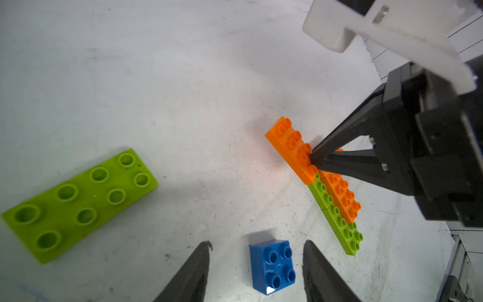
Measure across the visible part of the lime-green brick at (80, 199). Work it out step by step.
Actual span ≈ 3.0 cm
Endpoints: (67, 181), (99, 226)
Span in the image = √((99 − 67)² + (226 − 181)²) = 55 px
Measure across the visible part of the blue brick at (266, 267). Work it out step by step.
Actual span ≈ 3.5 cm
Endpoints: (251, 270), (292, 264)
Span in the image = √((292 − 251)² + (270 − 264)²) = 41 px
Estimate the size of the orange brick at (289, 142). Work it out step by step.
Actual span ≈ 6.0 cm
Endpoints: (274, 124), (316, 174)
Span in the image = √((316 − 274)² + (174 − 124)²) = 65 px
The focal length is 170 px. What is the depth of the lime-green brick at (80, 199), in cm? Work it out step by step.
Distance = focal length × actual span ÷ span in the image = 170 × 3.0 ÷ 55 = 9.3 cm
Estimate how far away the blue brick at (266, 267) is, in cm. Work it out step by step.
Distance = focal length × actual span ÷ span in the image = 170 × 3.5 ÷ 41 = 14.5 cm
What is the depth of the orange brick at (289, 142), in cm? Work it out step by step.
Distance = focal length × actual span ÷ span in the image = 170 × 6.0 ÷ 65 = 15.7 cm
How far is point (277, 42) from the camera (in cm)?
28.5
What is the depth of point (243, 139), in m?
0.184
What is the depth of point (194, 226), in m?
0.133
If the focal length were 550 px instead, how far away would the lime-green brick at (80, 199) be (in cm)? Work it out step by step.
Distance = focal length × actual span ÷ span in the image = 550 × 3.0 ÷ 55 = 30.0 cm
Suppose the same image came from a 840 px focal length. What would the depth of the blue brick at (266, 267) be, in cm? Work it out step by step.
Distance = focal length × actual span ÷ span in the image = 840 × 3.5 ÷ 41 = 71.7 cm
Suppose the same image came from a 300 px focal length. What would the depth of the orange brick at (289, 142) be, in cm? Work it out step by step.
Distance = focal length × actual span ÷ span in the image = 300 × 6.0 ÷ 65 = 27.7 cm
